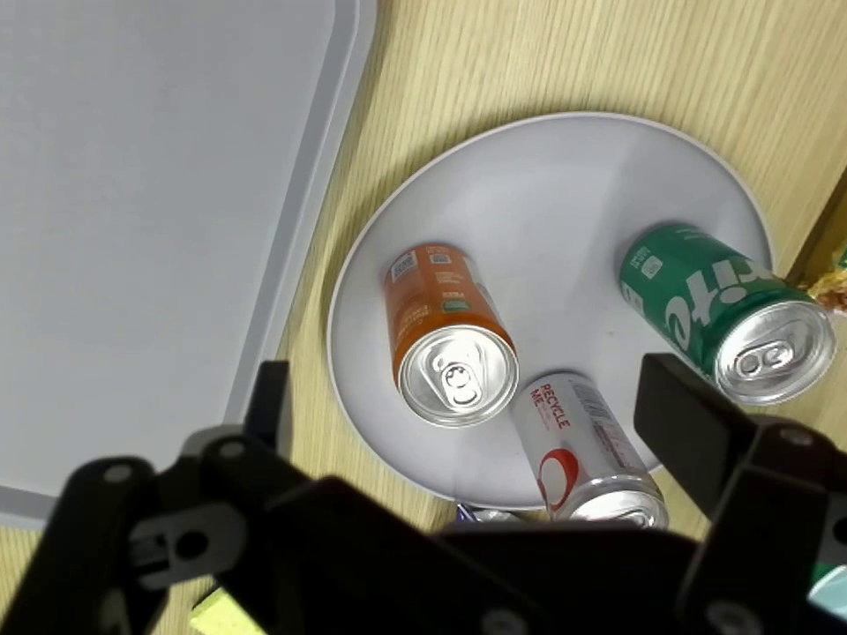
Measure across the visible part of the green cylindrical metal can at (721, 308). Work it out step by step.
Physical size ≈ 11.0 cm
Endpoints: (638, 239), (812, 382)
Size in the image = sqrt((812 - 638)^2 + (382 - 239)^2) = 225 px
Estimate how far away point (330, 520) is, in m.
0.088
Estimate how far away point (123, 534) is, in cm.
9.5
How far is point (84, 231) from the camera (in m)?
0.361
